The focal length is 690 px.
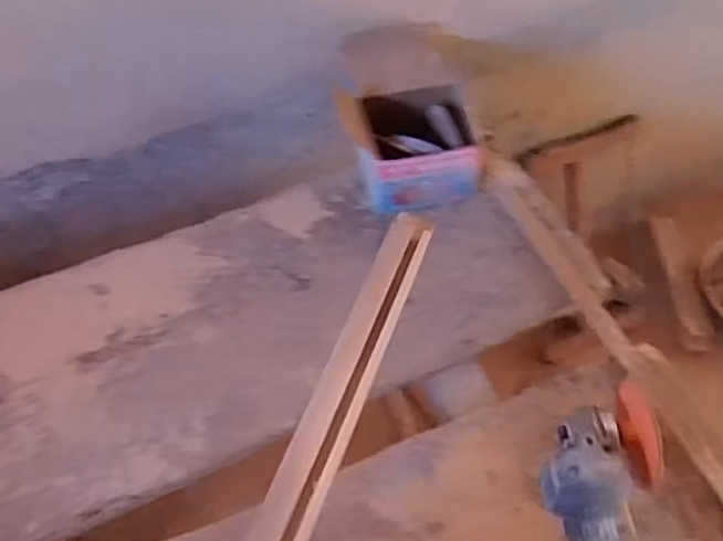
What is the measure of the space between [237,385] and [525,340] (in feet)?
2.87

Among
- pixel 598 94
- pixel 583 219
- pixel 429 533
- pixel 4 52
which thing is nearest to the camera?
pixel 429 533

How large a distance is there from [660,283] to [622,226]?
0.15 meters

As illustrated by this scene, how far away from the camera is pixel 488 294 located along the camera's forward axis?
819mm

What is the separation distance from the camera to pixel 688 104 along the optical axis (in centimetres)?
161.1

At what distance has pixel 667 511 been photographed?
693 millimetres

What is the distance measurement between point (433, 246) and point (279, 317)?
0.21 m

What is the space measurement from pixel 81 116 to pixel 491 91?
2.053 ft

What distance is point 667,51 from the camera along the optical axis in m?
1.48

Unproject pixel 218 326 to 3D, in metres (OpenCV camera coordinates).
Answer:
(-0.165, 0.064, 0.798)

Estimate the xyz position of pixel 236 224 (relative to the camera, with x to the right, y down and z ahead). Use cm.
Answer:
(-15.9, -5.8, 87.5)

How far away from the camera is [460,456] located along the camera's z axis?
2.418ft

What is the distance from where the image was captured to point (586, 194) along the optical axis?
4.663ft

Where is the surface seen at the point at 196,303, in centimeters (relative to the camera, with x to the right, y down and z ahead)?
(-19.6, 3.9, 82.2)

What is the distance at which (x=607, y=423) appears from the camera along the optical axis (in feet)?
2.06

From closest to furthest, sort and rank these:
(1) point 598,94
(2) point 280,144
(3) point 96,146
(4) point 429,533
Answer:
(4) point 429,533, (3) point 96,146, (2) point 280,144, (1) point 598,94

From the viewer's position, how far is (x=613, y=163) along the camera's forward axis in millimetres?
1411

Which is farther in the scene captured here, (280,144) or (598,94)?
(598,94)

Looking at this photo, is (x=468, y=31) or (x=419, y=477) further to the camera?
(x=468, y=31)

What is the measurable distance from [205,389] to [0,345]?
248 millimetres

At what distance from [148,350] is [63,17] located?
400 millimetres

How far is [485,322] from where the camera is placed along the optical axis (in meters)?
0.82

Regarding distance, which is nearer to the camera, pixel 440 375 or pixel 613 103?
pixel 440 375
